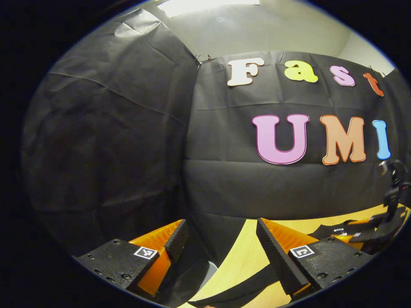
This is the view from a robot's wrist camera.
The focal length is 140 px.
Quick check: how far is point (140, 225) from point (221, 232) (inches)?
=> Roughly 20 in in a straight line.
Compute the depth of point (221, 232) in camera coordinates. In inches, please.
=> I'd say 27 in.
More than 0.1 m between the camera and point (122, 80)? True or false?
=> true
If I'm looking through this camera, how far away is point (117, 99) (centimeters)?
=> 35 cm.
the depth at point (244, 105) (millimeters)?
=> It's about 736 mm away.
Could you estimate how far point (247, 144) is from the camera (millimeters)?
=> It's roughly 697 mm from the lens.
